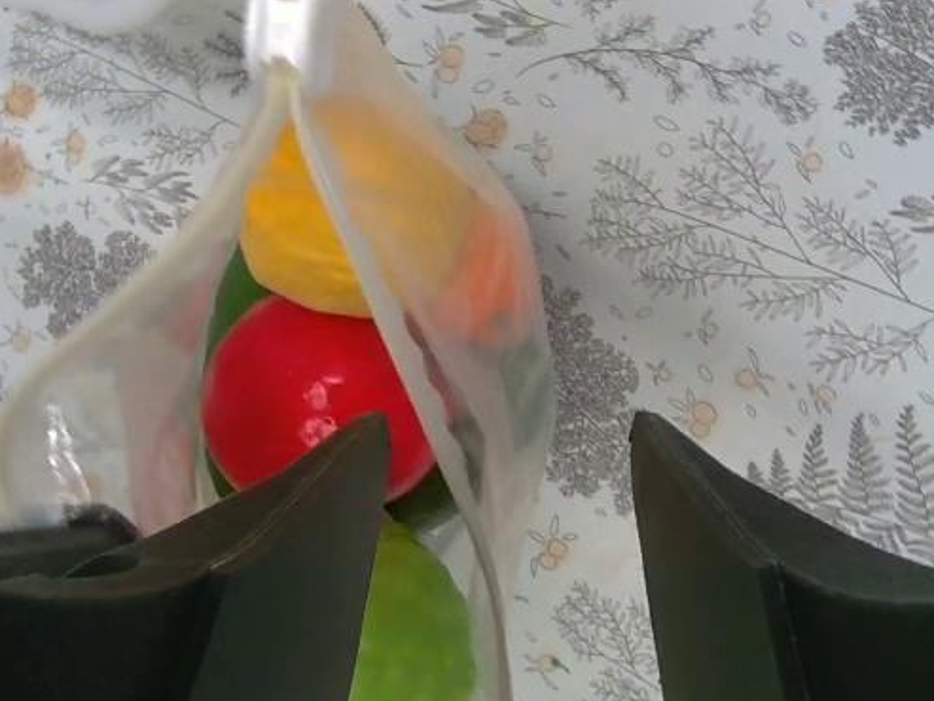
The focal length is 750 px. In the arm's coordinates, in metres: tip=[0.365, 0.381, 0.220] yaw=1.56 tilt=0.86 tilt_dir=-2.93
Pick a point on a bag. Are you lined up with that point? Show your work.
Bag: at (99, 429)
Spot straight below the gripper: (624, 358)
Gap right in the picture ≈ -0.077 m
Gap up in the picture ≈ 0.001 m
Picture right, in the arm's axes = (cos(yaw), sin(yaw)) = (cos(1.56), sin(1.56)) = (0.011, 1.000)
Picture up, in the arm's axes = (-sin(yaw), cos(yaw)) = (-1.000, 0.011)
Move = gap right × picture right + gap up × picture up = -0.077 × (0.011, 1.000) + 0.001 × (-1.000, 0.011) = (-0.002, -0.077) m
New position = tip + move = (0.365, 0.381) + (-0.002, -0.077) = (0.363, 0.304) m
Distance to move = √((-0.002)² + (-0.077)²) = 0.077 m
Lined up (within 0.02 m)? 0.077 ≥ 0.02, so no
